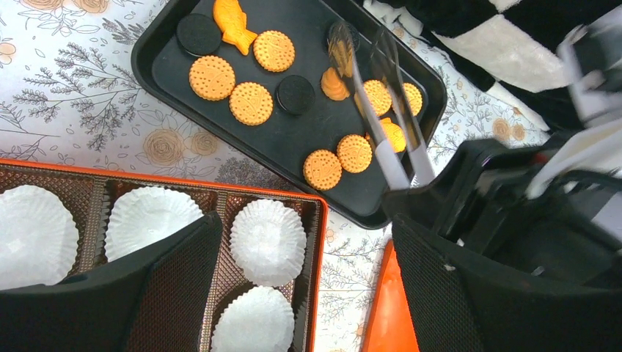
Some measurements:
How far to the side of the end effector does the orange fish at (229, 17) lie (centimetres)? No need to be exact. Just about 9 centimetres left.
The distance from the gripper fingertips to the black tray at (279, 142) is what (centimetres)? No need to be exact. roughly 24 centimetres
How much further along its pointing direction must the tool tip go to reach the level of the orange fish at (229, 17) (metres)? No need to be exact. About 0.28 metres.
